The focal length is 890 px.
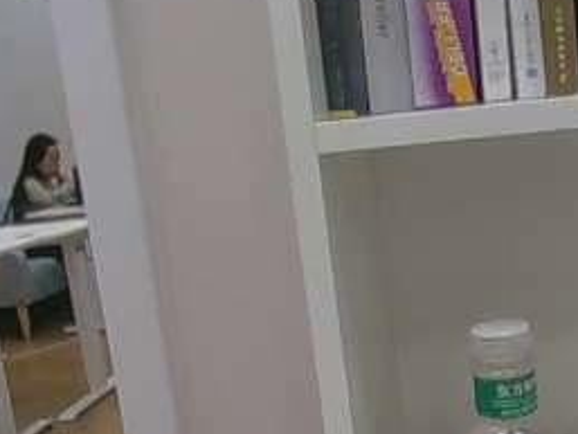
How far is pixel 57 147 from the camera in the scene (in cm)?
539.6

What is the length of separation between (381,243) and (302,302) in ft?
0.280

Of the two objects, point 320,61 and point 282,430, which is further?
point 282,430

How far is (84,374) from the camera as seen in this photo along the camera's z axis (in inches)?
161.13

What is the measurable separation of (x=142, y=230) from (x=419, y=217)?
24.2 centimetres

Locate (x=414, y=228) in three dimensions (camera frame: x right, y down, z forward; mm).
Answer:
(107, 10, 744)

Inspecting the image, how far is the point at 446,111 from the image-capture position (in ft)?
1.630

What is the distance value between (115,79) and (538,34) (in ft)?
1.286

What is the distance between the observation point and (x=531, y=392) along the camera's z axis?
0.541m

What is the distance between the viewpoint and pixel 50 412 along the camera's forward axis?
360.8cm

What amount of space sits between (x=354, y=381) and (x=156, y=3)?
384 millimetres

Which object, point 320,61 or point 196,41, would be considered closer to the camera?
point 320,61

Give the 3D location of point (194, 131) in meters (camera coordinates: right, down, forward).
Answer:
(-0.077, -0.072, 0.778)

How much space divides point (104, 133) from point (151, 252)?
0.359 feet

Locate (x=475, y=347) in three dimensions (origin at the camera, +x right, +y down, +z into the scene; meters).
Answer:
(0.117, 0.082, 0.543)

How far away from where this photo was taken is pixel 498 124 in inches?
18.71

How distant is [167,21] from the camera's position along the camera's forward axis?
0.770 meters

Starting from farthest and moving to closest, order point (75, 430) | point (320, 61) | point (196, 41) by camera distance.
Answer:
1. point (75, 430)
2. point (196, 41)
3. point (320, 61)

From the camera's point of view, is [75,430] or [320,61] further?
[75,430]

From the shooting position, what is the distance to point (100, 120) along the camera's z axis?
79.1 cm

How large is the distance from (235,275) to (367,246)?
15.8cm

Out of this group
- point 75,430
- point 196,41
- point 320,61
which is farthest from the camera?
point 75,430

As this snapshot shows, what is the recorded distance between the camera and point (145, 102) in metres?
0.785
